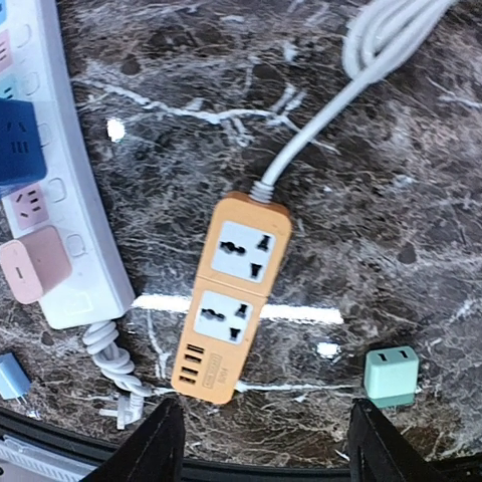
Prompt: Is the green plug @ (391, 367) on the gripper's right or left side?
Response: right

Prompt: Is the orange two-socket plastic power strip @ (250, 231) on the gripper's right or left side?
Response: left

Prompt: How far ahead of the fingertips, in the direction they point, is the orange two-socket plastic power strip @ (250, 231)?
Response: about 13.3cm

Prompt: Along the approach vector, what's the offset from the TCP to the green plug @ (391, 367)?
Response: about 11.5cm

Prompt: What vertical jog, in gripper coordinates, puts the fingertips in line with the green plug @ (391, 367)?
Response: 10.4cm down

